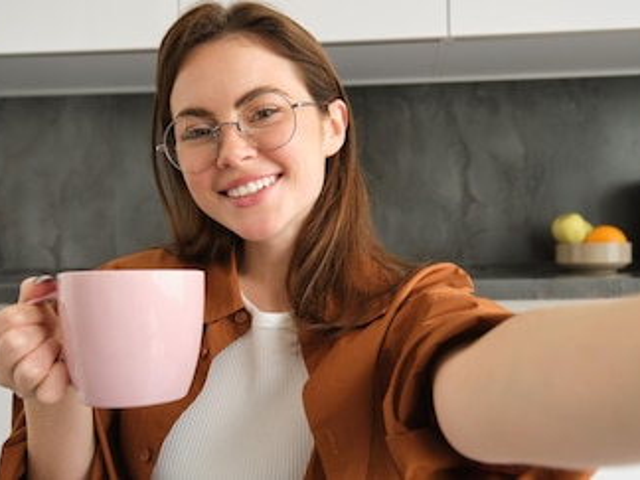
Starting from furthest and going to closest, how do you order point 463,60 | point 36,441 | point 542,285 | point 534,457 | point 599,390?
point 463,60
point 542,285
point 36,441
point 534,457
point 599,390

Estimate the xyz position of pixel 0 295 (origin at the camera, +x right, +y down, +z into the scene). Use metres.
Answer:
(-0.70, 0.12, 1.66)

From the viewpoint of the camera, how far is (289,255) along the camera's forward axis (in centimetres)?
83

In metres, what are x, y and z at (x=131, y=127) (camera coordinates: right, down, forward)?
(-0.54, -0.32, 2.15)

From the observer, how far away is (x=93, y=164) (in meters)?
2.17

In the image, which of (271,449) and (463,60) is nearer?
(271,449)

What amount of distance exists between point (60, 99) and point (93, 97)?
0.33 ft

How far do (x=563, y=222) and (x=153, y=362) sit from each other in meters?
1.57

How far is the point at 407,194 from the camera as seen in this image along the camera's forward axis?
2.10 m

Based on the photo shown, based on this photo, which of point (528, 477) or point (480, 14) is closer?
point (528, 477)

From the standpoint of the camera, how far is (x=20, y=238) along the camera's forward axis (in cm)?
219

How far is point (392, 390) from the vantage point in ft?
1.60

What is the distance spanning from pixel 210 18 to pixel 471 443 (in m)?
0.57

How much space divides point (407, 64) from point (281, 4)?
377 millimetres

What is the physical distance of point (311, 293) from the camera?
0.77 meters

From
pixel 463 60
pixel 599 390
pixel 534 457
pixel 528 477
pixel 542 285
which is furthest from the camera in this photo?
pixel 463 60

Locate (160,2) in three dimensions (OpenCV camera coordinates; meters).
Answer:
(-0.36, -0.54, 1.72)

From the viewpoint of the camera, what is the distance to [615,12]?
162cm

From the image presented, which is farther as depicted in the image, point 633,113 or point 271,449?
point 633,113

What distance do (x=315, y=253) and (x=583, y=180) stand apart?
146cm

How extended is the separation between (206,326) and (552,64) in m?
1.47

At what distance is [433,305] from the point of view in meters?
0.62

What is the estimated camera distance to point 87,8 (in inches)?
68.3
